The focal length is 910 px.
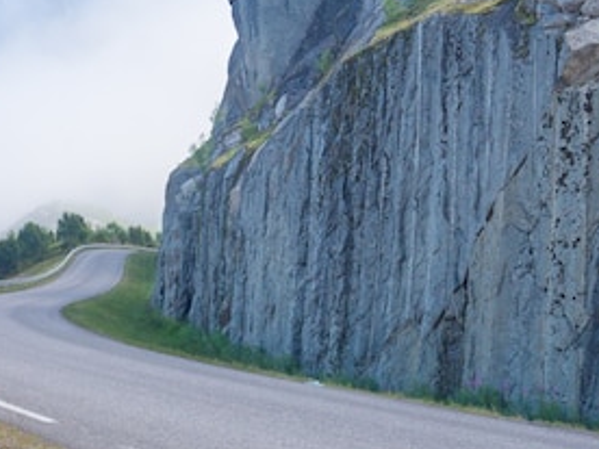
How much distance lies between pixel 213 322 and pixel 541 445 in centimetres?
2380

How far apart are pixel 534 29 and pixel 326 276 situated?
861cm

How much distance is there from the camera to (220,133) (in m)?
45.3

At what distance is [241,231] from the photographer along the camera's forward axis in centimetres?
3088

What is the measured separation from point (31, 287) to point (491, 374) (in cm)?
3500

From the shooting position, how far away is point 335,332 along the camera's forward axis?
22857 millimetres

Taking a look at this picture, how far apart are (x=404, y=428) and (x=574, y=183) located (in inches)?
269

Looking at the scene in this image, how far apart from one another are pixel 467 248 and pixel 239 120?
26340mm

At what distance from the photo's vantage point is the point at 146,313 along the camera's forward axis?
40.5 m

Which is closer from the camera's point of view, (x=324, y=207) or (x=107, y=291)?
(x=324, y=207)

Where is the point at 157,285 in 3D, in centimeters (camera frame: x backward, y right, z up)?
(-4390, -697, -297)

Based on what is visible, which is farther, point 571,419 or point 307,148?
point 307,148

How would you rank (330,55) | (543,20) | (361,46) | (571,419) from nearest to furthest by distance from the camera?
1. (571,419)
2. (543,20)
3. (361,46)
4. (330,55)

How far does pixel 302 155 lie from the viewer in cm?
2654

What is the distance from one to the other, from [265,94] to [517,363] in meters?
26.8

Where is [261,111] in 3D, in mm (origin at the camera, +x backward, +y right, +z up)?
(-39069, -1671, 4773)

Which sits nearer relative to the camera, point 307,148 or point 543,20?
point 543,20

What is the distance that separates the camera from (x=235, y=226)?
31.9 m

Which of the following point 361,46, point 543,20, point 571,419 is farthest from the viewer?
point 361,46

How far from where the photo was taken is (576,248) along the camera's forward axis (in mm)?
15787

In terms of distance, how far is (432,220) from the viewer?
1998 centimetres

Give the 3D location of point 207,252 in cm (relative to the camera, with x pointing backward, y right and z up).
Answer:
(-3529, -362, -111)

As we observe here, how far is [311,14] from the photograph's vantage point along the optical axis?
40.9m
